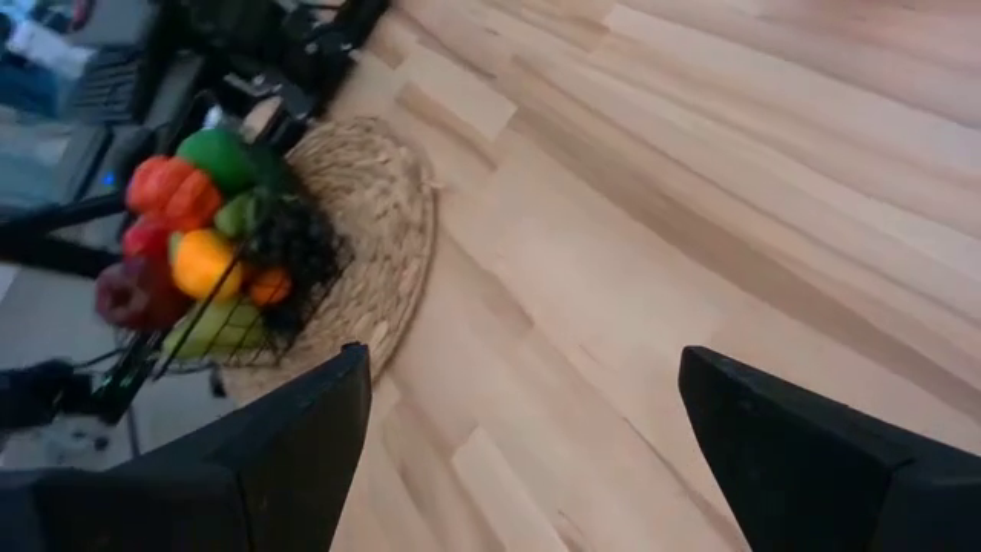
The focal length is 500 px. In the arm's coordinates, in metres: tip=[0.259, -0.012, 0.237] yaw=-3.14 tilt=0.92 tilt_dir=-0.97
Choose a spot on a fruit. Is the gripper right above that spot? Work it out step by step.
Fruit: pixel (206, 253)
Where the gripper would land: (751, 430)
Error right in the image ≈ -0.396 m
Error up in the image ≈ 0.159 m
Image right, in the arm's axes = (cos(yaw), sin(yaw)) = (cos(-3.14), sin(-3.14)) = (-1.000, -0.002)
Image up, in the arm's axes = (-sin(yaw), cos(yaw)) = (0.002, -1.000)
Move = error right × image right + error up × image up = -0.396 × (-1.000, -0.002) + 0.159 × (0.002, -1.000) = (0.396, -0.158) m
Target = tip + move = (0.259, -0.012) + (0.396, -0.158) = (0.655, -0.170) m
Distance to move = √(0.396² + (-0.158)²) = 0.426 m
Lined up (within 0.02 m)? 0.426 ≥ 0.02, so no
